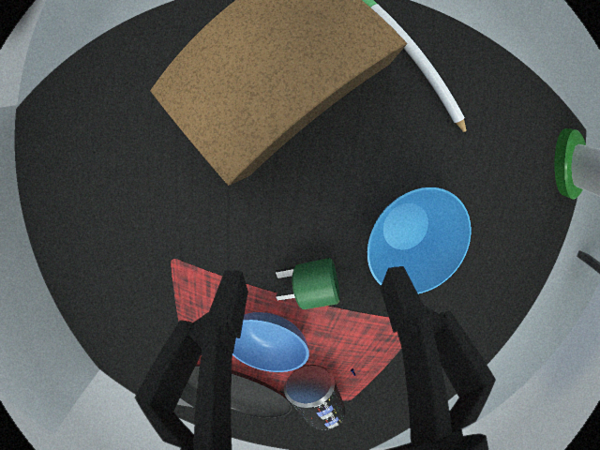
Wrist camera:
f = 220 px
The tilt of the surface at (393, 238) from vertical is 90 deg.
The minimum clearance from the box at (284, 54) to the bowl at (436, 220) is 7.3 centimetres.
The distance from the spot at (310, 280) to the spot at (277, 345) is 13.2 centimetres.
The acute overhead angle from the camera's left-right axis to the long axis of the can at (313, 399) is 75 deg.
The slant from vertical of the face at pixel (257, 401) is 90 deg.
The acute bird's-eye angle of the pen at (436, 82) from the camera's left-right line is 52 deg.
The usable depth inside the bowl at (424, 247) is 3.8 centimetres.
